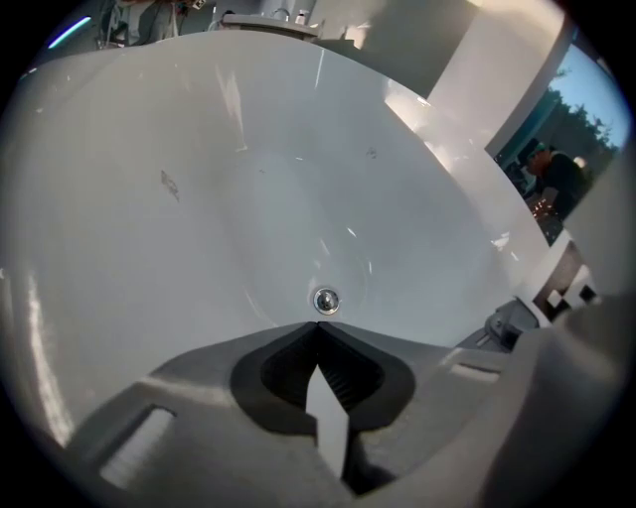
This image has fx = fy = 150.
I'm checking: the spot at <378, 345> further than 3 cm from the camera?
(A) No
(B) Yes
B
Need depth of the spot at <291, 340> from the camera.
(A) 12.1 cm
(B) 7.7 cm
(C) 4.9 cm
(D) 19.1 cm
B
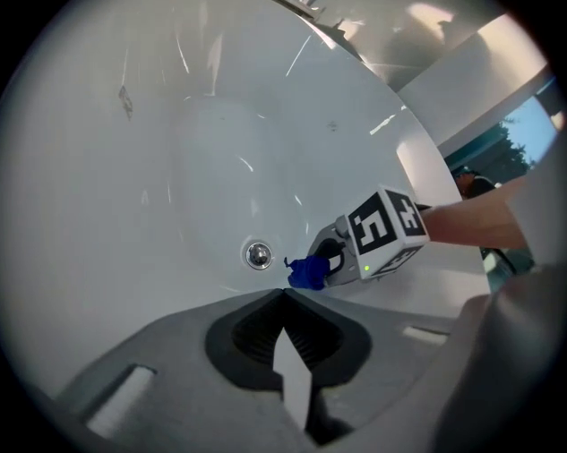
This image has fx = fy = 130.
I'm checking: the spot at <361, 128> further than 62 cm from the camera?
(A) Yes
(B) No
B
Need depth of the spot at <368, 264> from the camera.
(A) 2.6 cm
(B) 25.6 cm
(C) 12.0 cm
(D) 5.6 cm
C
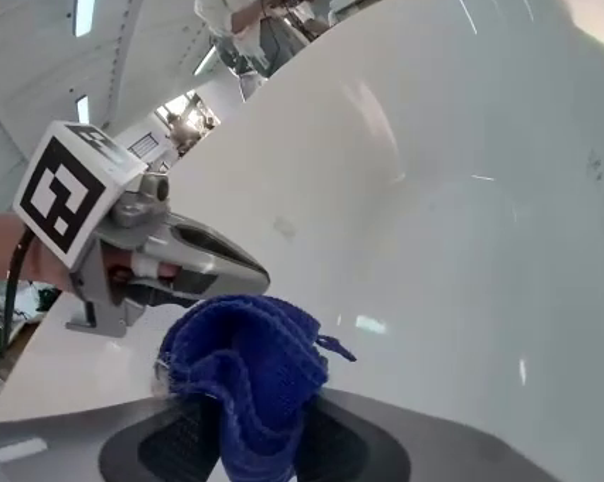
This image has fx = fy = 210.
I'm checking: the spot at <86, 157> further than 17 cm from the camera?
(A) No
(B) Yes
A
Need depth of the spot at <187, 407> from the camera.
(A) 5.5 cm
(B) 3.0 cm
A
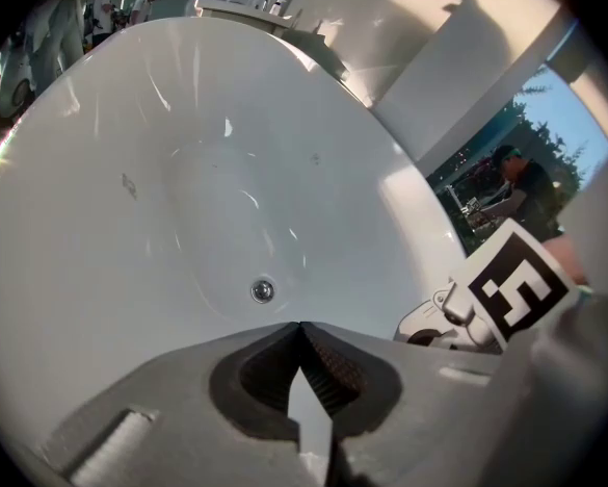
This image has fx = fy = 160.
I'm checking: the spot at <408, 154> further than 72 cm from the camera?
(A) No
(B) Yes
A
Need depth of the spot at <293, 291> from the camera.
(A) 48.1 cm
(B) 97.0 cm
A
